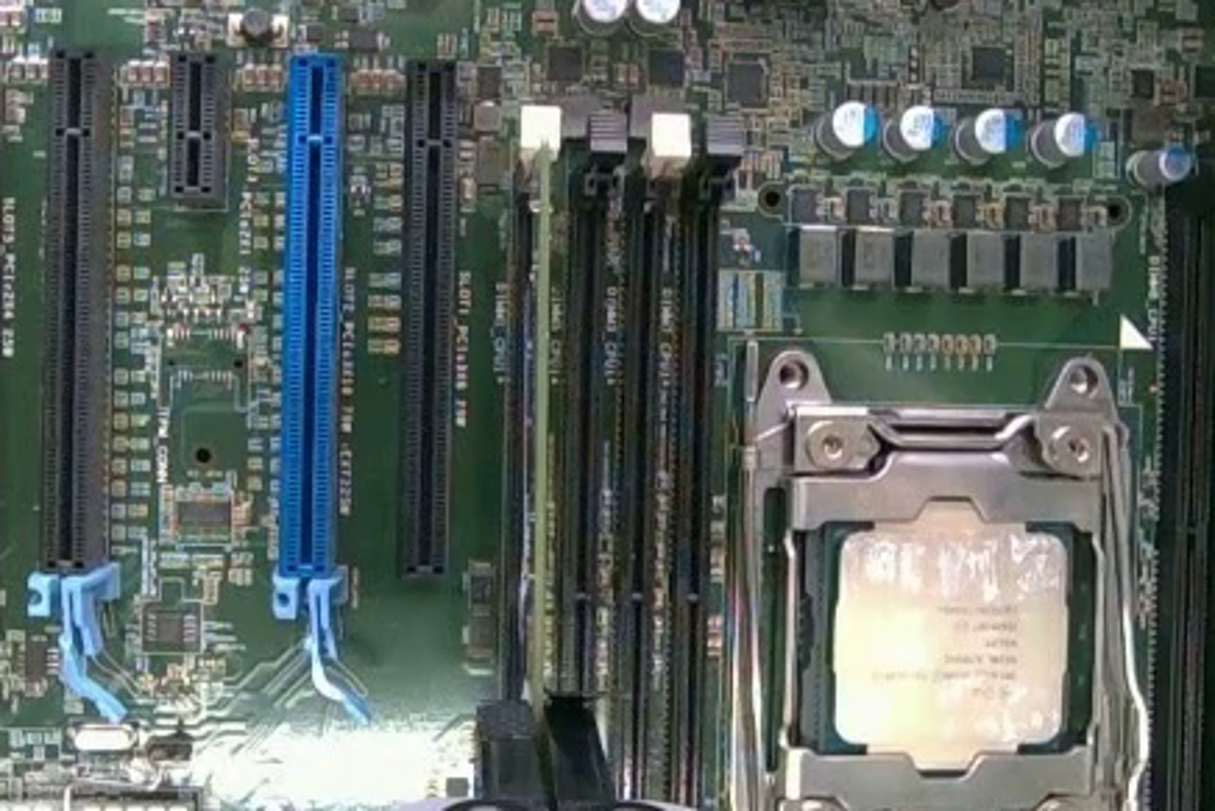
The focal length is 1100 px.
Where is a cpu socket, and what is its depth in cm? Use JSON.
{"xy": [957, 597], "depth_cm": 20.0}
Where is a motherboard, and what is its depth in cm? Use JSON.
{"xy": [199, 447], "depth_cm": 19.8}
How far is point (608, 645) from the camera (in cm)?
20.1
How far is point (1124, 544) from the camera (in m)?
0.205
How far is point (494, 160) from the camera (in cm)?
20.0
